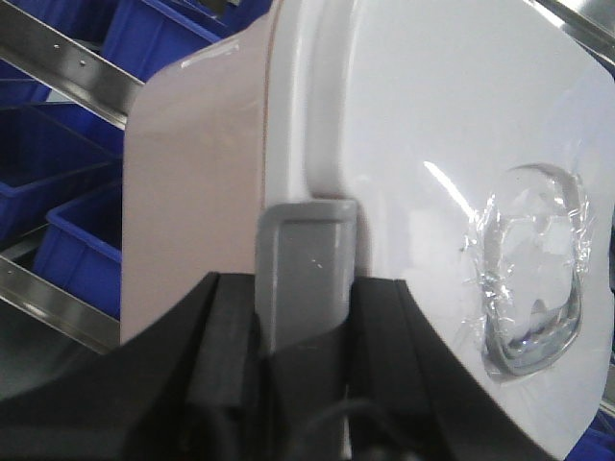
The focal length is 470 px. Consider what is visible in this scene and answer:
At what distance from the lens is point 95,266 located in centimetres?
95.7

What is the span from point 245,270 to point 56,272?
0.931 m

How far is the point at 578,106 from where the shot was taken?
0.723 feet

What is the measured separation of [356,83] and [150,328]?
0.269ft

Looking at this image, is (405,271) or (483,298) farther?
(483,298)

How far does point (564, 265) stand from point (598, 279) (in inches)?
2.66

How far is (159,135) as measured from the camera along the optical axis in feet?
0.612

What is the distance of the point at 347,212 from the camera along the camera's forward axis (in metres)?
0.110

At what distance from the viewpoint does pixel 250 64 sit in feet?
0.459

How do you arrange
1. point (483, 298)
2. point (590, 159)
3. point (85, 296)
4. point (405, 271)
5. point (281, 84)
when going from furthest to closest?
point (85, 296) → point (590, 159) → point (483, 298) → point (405, 271) → point (281, 84)

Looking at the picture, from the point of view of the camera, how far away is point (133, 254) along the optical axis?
21.5cm

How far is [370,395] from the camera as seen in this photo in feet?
0.244

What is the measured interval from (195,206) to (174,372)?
9.6 centimetres

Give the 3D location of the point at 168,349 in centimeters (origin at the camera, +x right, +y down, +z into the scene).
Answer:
(-2.2, 2.4, 8.1)

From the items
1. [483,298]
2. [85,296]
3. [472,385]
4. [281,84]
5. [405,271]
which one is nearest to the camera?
[472,385]

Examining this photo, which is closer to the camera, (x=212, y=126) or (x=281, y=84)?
(x=281, y=84)

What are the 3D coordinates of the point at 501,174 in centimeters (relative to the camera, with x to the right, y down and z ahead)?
(7.9, -1.4, 18.5)

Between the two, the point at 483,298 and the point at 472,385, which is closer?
the point at 472,385

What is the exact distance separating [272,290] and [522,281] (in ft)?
0.495

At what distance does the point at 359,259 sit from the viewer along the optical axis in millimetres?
127

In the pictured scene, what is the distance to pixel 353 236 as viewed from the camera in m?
0.110

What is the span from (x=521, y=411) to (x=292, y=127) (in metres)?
0.188

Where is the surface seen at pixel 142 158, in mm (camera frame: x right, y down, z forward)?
(-65, -21, 199)
